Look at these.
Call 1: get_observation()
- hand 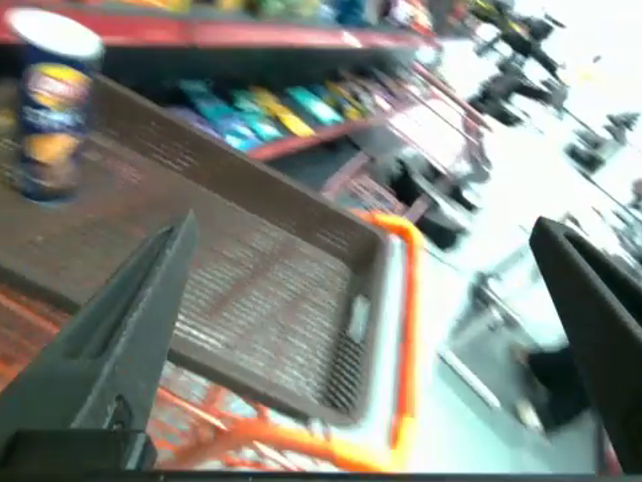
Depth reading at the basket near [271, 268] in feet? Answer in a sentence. Seen from the camera, the basket near [271, 268] lies at a depth of 2.1 feet.
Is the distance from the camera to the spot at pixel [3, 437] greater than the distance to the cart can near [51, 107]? Nope.
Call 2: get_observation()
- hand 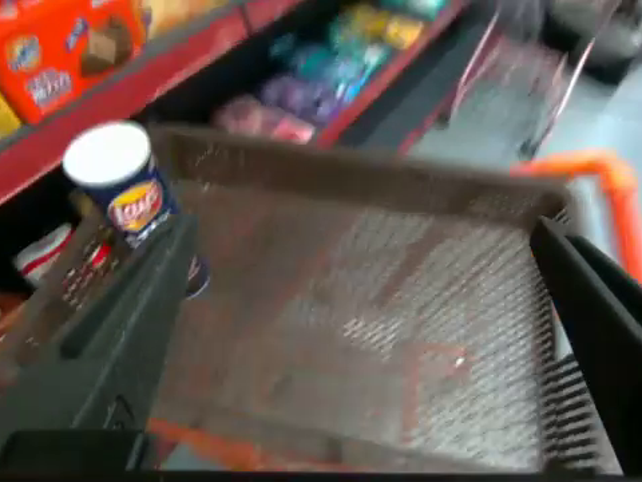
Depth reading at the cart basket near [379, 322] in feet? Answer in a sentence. The distance from the camera to the cart basket near [379, 322] comes out to 1.6 feet.
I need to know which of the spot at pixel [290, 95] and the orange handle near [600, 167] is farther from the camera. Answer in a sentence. Between the spot at pixel [290, 95] and the orange handle near [600, 167], the more distant from the lens is the spot at pixel [290, 95].
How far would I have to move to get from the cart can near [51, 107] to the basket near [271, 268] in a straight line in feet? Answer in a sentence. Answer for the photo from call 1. The distance separating the cart can near [51, 107] and the basket near [271, 268] is roughly 1.1 feet.
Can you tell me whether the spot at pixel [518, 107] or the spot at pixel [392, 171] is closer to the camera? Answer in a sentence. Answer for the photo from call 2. Between the spot at pixel [518, 107] and the spot at pixel [392, 171], the one closer to the camera is the spot at pixel [392, 171].
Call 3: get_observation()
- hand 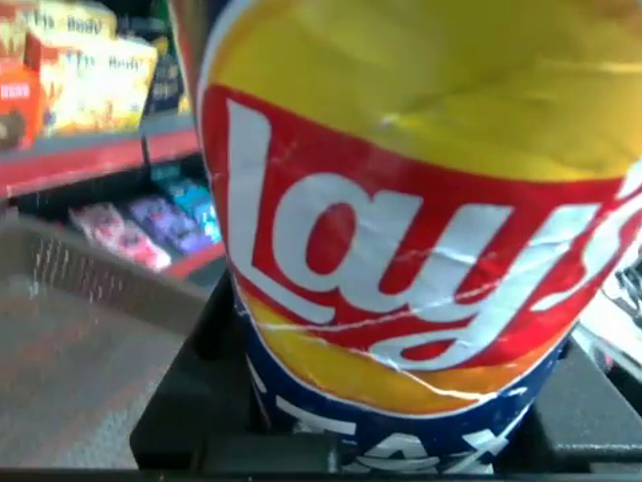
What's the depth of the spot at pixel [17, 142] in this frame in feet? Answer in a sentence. The distance from the camera to the spot at pixel [17, 142] comes out to 1.8 feet.
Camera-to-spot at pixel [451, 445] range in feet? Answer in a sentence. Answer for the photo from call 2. Measured from the camera, the spot at pixel [451, 445] is 1.4 feet away.
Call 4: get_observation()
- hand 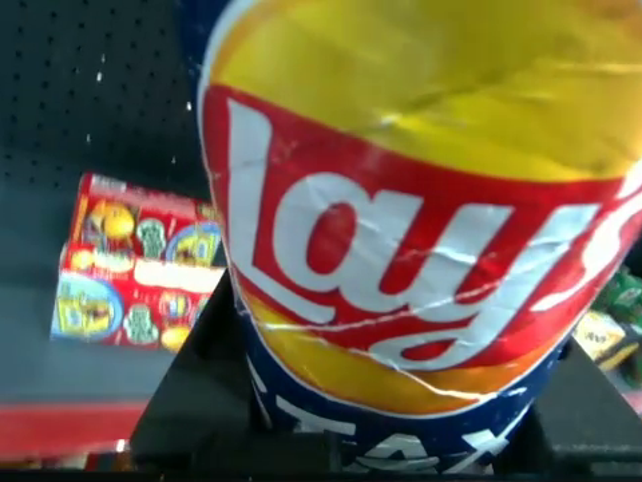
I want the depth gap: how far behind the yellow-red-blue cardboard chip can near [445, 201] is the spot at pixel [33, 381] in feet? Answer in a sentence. With the yellow-red-blue cardboard chip can near [445, 201] set to zero depth, the spot at pixel [33, 381] sits at 1.1 feet.
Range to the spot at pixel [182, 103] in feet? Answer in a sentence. The spot at pixel [182, 103] has a depth from the camera of 1.7 feet.
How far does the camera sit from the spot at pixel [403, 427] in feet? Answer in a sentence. The estimated depth of the spot at pixel [403, 427] from the camera is 0.2 feet.
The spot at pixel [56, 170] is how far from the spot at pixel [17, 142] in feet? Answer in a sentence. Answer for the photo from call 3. Taking depth into account, the spot at pixel [17, 142] and the spot at pixel [56, 170] are 0.2 feet apart.
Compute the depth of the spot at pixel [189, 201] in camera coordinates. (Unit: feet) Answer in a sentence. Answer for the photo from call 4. Seen from the camera, the spot at pixel [189, 201] lies at a depth of 1.6 feet.
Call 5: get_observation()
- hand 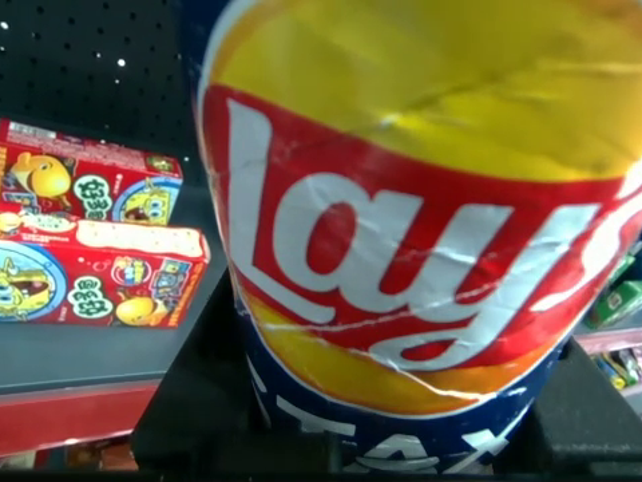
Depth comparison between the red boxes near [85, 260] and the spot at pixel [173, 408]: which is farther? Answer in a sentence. Of the pair the red boxes near [85, 260] and the spot at pixel [173, 408], the one farther out is the red boxes near [85, 260].
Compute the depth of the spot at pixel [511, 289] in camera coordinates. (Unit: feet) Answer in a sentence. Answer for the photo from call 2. The spot at pixel [511, 289] sits 1.7 feet from the camera.
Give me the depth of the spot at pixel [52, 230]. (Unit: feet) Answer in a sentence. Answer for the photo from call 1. Looking through the camera, the spot at pixel [52, 230] is about 1.7 feet away.
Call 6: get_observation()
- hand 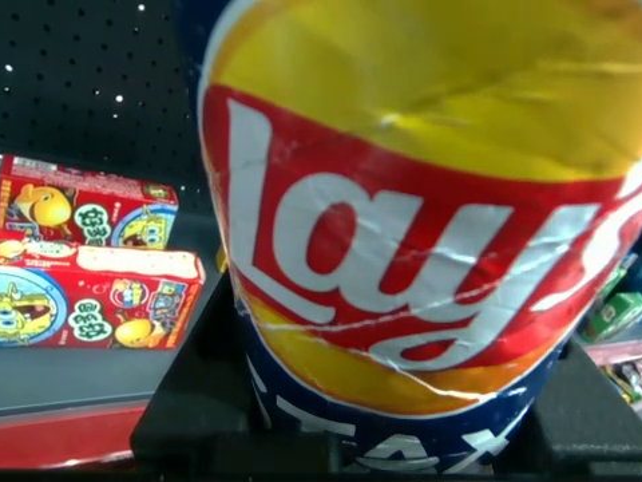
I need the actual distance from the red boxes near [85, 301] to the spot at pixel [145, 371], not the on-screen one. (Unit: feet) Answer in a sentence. Measured in 3D, the distance from the red boxes near [85, 301] to the spot at pixel [145, 371] is 0.3 feet.
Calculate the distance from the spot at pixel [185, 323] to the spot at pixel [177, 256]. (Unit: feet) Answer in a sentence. The actual distance between the spot at pixel [185, 323] and the spot at pixel [177, 256] is close to 0.2 feet.
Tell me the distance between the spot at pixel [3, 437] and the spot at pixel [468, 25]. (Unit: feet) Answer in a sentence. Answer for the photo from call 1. From the spot at pixel [3, 437] to the spot at pixel [468, 25] it is 8.3 feet.
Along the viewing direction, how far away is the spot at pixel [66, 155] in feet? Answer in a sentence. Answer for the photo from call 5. The spot at pixel [66, 155] is at a depth of 1.2 feet.
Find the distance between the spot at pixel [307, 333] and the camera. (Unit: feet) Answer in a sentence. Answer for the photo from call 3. Measured from the camera, the spot at pixel [307, 333] is 0.2 feet away.
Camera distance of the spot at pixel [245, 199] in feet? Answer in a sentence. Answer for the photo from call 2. In camera coordinates, the spot at pixel [245, 199] has a depth of 1.9 feet.
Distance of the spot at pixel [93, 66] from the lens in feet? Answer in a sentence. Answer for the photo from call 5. The distance from the camera to the spot at pixel [93, 66] is 1.5 feet.
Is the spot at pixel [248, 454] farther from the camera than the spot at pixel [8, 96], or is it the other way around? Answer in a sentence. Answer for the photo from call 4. Of the two, the spot at pixel [248, 454] and the spot at pixel [8, 96], the farther is the spot at pixel [8, 96].
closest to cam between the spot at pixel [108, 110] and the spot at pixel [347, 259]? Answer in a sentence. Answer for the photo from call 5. Depth-wise, of the spot at pixel [108, 110] and the spot at pixel [347, 259], the nearer is the spot at pixel [347, 259].
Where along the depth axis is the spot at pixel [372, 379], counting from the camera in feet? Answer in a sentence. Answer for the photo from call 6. The estimated depth of the spot at pixel [372, 379] from the camera is 0.2 feet.
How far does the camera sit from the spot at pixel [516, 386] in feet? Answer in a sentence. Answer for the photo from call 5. The distance between the lens and the spot at pixel [516, 386] is 0.2 feet.
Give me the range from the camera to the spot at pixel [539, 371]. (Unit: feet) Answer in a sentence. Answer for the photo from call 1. The depth of the spot at pixel [539, 371] is 6.8 feet.
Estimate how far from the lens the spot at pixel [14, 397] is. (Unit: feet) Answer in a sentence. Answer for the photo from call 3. From where the picture was taken, the spot at pixel [14, 397] is about 1.6 feet away.
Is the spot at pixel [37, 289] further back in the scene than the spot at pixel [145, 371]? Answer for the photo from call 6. Nope.
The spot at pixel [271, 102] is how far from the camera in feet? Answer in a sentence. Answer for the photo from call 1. Along the camera's viewing axis, the spot at pixel [271, 102] is 4.6 feet out.
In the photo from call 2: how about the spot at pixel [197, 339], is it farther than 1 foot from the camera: Yep.
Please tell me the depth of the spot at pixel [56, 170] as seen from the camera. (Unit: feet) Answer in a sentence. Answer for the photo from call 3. From the lens, the spot at pixel [56, 170] is about 2.0 feet away.
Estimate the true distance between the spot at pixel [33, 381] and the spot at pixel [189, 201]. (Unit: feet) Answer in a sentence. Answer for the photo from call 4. The 3D distance between the spot at pixel [33, 381] and the spot at pixel [189, 201] comes to 0.7 feet.
